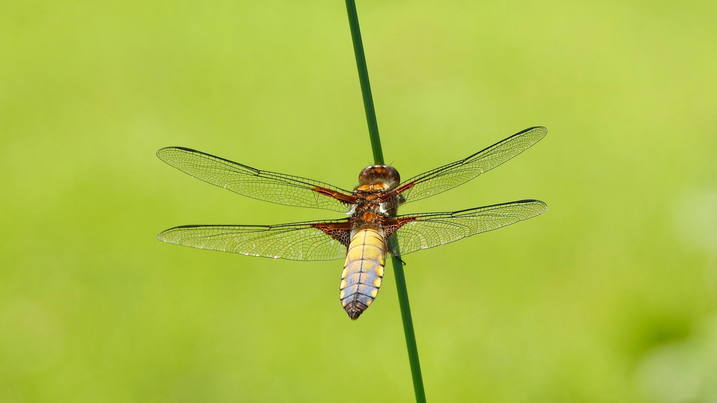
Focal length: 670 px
Camera distance of the spot at pixel x=322, y=243? 0.128 meters
From the camera's point of view, is the dragonfly more than 0.3 meters away? No
If I drew a straight line from the spot at pixel x=211, y=173 to the dragonfly at pixel x=360, y=209, how long would it be? 0.030 meters
